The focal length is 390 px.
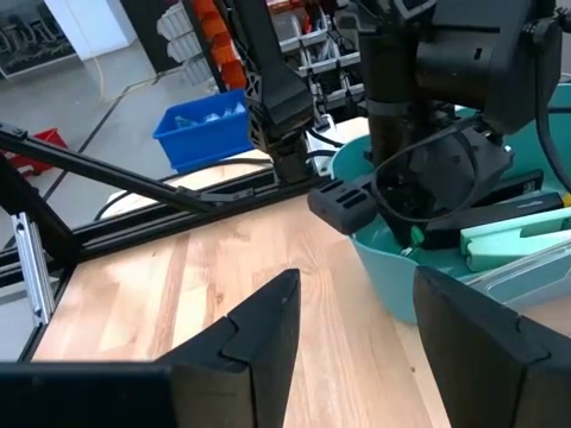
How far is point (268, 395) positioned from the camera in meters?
0.070

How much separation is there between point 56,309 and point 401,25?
0.544 meters

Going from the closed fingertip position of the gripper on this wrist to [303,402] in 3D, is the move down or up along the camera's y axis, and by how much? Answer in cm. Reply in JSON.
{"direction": "down", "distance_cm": 14.4}

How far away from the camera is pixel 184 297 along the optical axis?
47.6 centimetres

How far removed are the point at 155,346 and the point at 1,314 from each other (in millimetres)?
293

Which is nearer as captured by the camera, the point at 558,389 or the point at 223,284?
the point at 558,389

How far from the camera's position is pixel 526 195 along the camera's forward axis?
1.287ft

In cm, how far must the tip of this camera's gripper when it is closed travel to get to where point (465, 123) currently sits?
19.5

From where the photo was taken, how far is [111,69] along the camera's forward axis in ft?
15.168

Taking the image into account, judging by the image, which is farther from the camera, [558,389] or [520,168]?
[520,168]

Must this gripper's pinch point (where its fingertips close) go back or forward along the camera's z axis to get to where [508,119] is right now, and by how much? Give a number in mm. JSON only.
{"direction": "forward", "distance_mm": 107}

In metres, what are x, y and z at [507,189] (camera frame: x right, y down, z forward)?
(0.242, -0.027, 0.398)

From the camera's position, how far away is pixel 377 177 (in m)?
0.306

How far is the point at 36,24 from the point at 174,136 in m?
3.842

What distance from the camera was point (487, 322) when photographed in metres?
0.068

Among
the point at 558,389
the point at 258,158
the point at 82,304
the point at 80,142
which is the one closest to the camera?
the point at 558,389

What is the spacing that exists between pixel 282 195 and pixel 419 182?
0.966 feet

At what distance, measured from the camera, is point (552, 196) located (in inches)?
14.65

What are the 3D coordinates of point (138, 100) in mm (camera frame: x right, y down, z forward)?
(-1434, -1117, 3907)

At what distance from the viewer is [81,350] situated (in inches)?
18.23

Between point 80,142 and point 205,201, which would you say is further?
point 80,142

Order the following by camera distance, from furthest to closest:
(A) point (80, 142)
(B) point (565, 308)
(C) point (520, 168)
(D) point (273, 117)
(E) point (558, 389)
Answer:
(A) point (80, 142), (D) point (273, 117), (C) point (520, 168), (B) point (565, 308), (E) point (558, 389)

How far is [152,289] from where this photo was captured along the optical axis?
50.7 cm

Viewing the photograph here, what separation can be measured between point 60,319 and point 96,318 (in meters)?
0.060

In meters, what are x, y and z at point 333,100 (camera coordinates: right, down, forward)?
(0.270, -0.629, 2.112)

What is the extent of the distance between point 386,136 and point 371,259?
9.7 cm

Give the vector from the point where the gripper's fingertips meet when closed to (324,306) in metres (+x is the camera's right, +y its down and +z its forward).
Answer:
(0.021, 0.078, 0.294)
